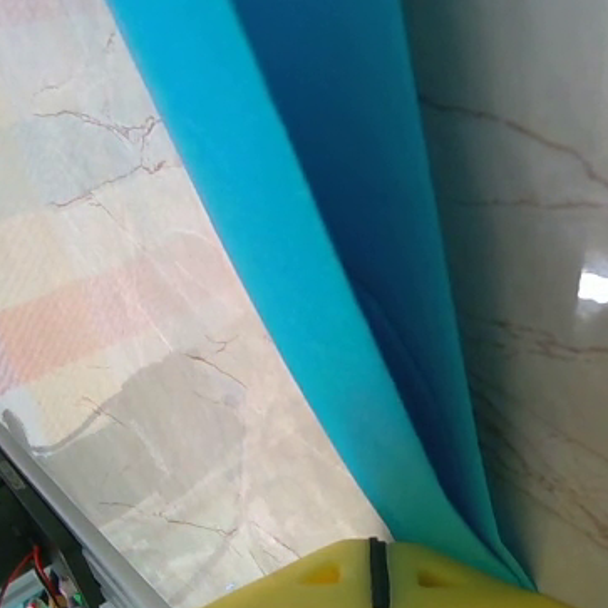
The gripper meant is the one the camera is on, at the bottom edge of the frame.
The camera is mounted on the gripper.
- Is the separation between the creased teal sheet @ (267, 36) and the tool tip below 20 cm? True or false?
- True
